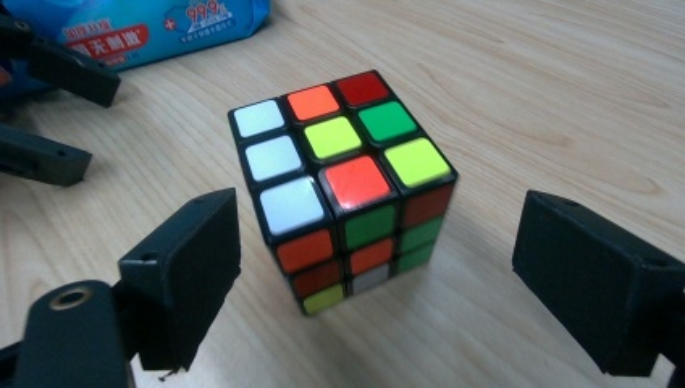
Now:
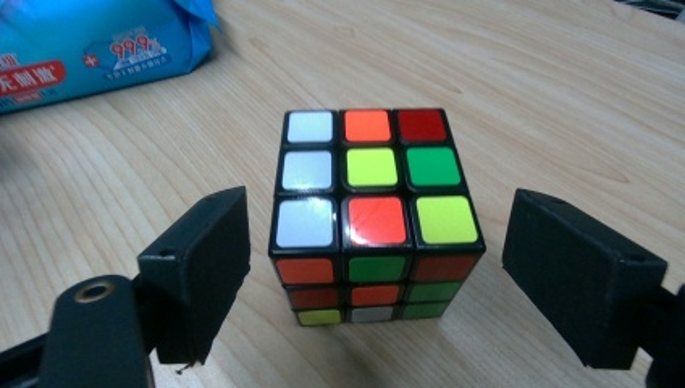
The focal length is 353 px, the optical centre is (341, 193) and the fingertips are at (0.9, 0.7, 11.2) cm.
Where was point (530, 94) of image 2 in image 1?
[567, 40]
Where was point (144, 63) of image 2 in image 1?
[213, 27]
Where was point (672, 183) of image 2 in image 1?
out of view
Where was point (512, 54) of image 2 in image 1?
[546, 7]
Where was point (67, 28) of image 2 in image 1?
out of view
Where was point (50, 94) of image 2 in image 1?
[133, 57]
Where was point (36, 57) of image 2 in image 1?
[125, 21]
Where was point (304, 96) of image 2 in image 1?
[359, 51]
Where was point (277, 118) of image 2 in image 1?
[339, 70]
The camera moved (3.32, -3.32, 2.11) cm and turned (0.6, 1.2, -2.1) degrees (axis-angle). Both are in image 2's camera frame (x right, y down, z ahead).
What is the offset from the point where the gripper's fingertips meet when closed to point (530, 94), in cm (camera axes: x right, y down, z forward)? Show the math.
In image 1: (567, 40)
Lens distortion: small
With the camera's turn undone = (567, 40) rotated by (-0.6, -1.2, 2.1) degrees = (561, 54)
Parallax in y = 54 - 94 = -40 px
Pixels from centre = 54 - 193 = -139 px
Depth = (focal length * move down - pixels from centre * move ahead) / parallax = (353 * (-3.32) - (-139) * 2.11) / (-40) = (-1171.96 - (-293.29)) / (-40) = -878.67 / (-40) = 22.0 cm
Right of the camera = (x - centre x) * depth / focal length = (530 - 341) * 22.0 / 353 = 11.8 cm
Down from the camera = (y - centre y) * depth / focal length = (94 - 193) * 22.0 / 353 = -6.2 cm
From the fingertips = (right, down, depth) - fingertips = (11.8, -6.2, 22.0) - (0.9, 0.7, 11.2) = (10.9, -6.9, 10.8) cm
If I closed now, would that point be between the fingertips? no
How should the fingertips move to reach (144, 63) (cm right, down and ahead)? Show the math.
In image 1: (213, 27)
Lens distortion: small
With the camera's turn undone = (213, 27) rotated by (-0.6, -1.2, 2.1) degrees = (211, 26)
Parallax in x = 211 - 144 = 67 px
Pixels from centre = 211 - 341 = -130 px
Depth = (focal length * move right - pixels from centre * move ahead) / parallax = (353 * 3.32 - (-130) * 2.11) / 67 = (1171.96 - (-274.3)) / 67 = 1446.26 / 67 = 21.6 cm
Right of the camera: about -12.3 cm
Down from the camera: about -8.0 cm
From the fingertips = (right, down, depth) - fingertips = (-12.3, -8.0, 21.6) - (0.9, 0.7, 11.2) = (-13.2, -8.7, 10.4) cm
If I closed now, would that point be between the fingertips? no
